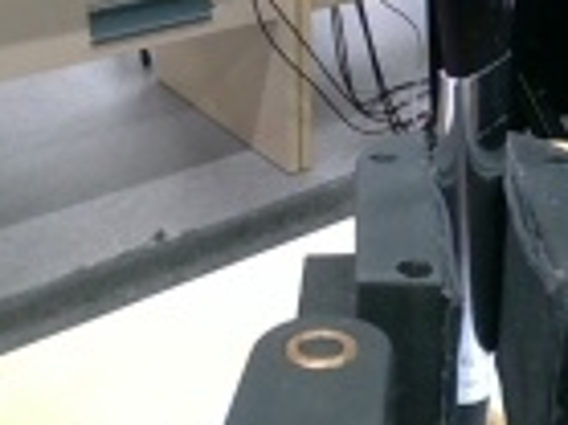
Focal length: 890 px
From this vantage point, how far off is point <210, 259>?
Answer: 1.52 m.
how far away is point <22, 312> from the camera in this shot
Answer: 1.42 m.
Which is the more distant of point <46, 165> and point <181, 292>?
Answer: Point <46, 165>.
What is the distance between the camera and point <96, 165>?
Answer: 1.82 m.
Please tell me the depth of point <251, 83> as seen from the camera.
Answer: 1.78 m.
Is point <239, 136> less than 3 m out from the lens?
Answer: Yes.
